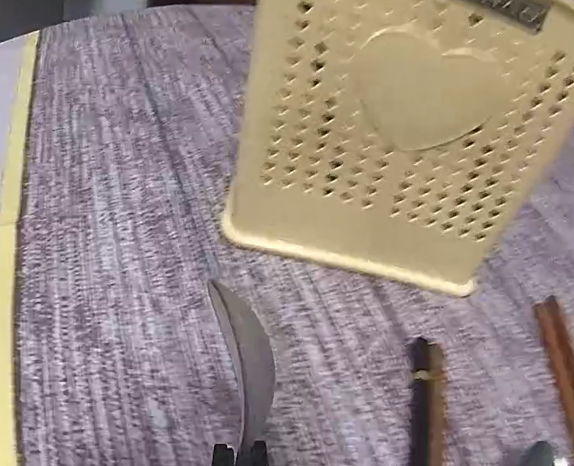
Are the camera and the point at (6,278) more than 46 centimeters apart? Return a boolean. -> False
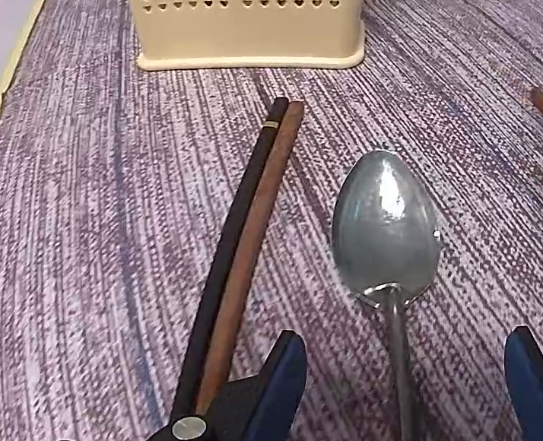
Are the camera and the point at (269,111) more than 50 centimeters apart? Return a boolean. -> False
